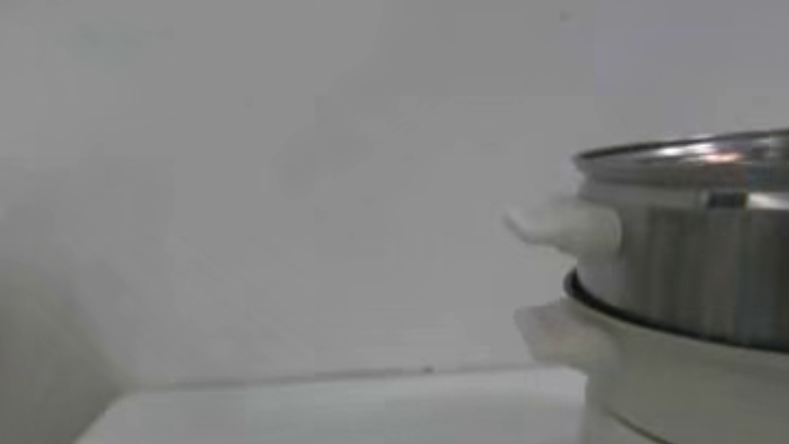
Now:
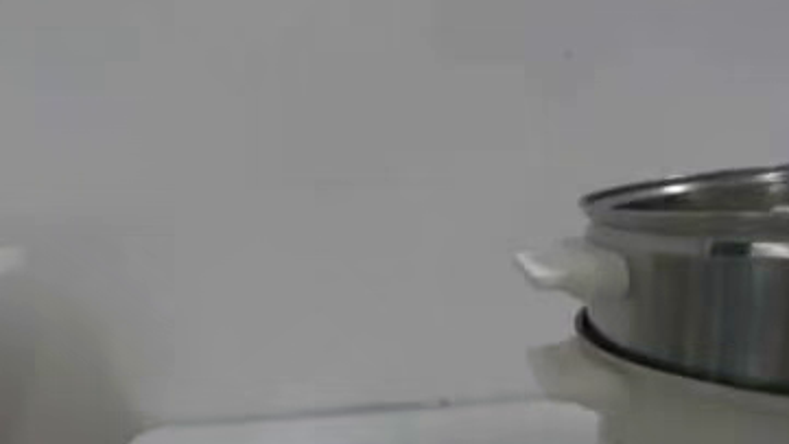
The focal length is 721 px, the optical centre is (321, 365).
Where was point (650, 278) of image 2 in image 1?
[643, 232]
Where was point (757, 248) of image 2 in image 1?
[753, 199]
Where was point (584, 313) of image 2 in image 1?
[574, 274]
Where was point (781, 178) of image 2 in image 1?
[781, 142]
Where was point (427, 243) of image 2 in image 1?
[415, 207]
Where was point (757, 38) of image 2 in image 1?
[757, 3]
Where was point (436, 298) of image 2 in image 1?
[423, 264]
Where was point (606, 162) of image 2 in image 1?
[599, 128]
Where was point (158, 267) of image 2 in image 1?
[140, 226]
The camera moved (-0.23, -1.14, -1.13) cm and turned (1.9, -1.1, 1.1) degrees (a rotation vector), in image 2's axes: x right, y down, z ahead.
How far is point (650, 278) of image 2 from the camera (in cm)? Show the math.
Match in image 1: (643, 232)
Lens distortion: small
Without the rotation = (643, 232) rotated by (-1.9, 1.1, -1.1) degrees = (655, 249)
Disparity in y = 249 - 278 = -29 px
Pixels from centre = 249 - 365 = -116 px
Depth = (focal length * move down - pixels from centre * move ahead) / disparity = (721 * (-1.14) - (-116) * (-1.13)) / (-29) = (-821.94 - 131.08) / (-29) = -953.02 / (-29) = 32.9 cm
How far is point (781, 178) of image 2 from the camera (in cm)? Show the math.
Match in image 1: (781, 142)
Lens distortion: small
Without the rotation = (781, 142) rotated by (-1.9, 1.1, -1.1) degrees = (792, 156)
Disparity in y = 156 - 178 = -22 px
Pixels from centre = 156 - 365 = -209 px
Depth = (focal length * move down - pixels from centre * move ahead) / disparity = (721 * (-1.14) - (-209) * (-1.13)) / (-22) = (-821.94 - 236.17) / (-22) = -1058.11 / (-22) = 48.1 cm
